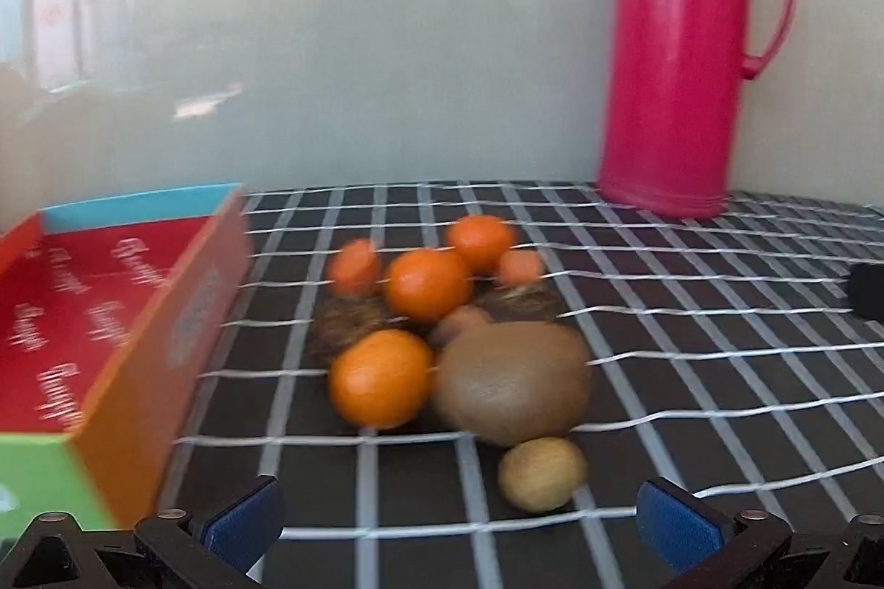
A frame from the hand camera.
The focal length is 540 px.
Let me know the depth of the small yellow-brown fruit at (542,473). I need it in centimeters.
18
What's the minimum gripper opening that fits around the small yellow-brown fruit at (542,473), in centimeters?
3
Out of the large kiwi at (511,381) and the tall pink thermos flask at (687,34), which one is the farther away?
tall pink thermos flask
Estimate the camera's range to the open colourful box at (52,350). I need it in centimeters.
25
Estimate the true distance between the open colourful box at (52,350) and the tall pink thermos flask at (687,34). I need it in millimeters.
524
